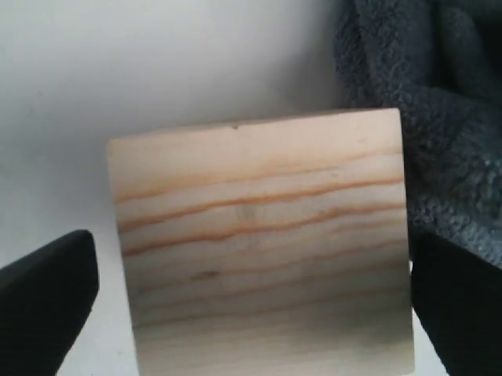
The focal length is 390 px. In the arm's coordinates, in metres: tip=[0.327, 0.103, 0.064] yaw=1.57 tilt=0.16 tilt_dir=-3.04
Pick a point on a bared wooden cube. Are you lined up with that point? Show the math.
Bared wooden cube: at (258, 236)
Where the gripper would land: (255, 280)
Gap right in the image ≈ 0.000 m
Gap up in the image ≈ 0.019 m
Image right, in the arm's axes = (cos(yaw), sin(yaw)) = (cos(1.57), sin(1.57)) = (0.001, 1.000)
Image up, in the arm's axes = (-sin(yaw), cos(yaw)) = (-1.000, 0.001)
Move = gap right × image right + gap up × image up = 0.000 × (0.001, 1.000) + 0.019 × (-1.000, 0.001) = (-0.019, 0.000) m
Target = tip + move = (0.327, 0.103) + (-0.019, 0.000) = (0.308, 0.103) m
Length of the move = √((-0.019)² + 0.000²) = 0.019 m
Lined up (within 0.02 m)? 0.019 < 0.02, so yes
